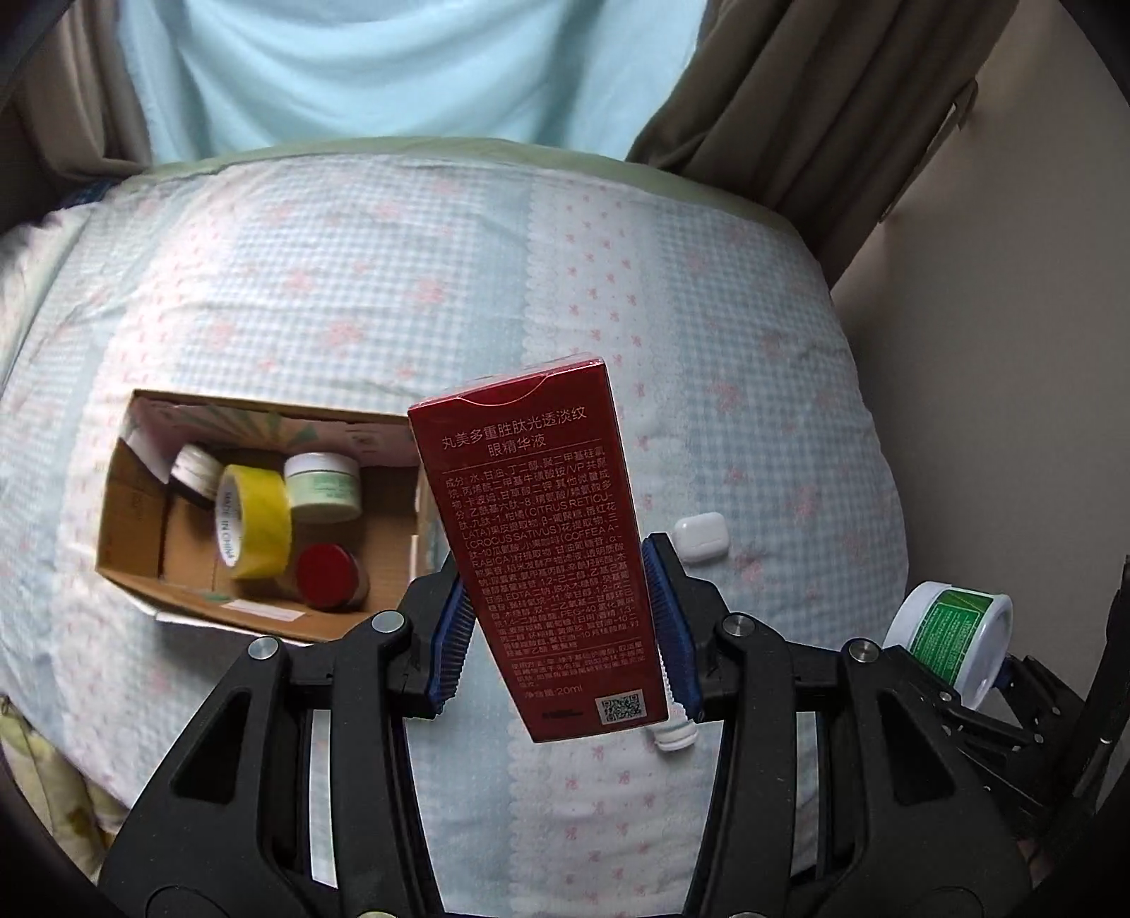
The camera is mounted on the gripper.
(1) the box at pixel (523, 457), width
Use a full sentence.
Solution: The box at pixel (523, 457) is approximately 3.9cm in width.
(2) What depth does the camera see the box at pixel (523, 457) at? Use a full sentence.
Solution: The distance between the lens and the box at pixel (523, 457) is 8.6cm.
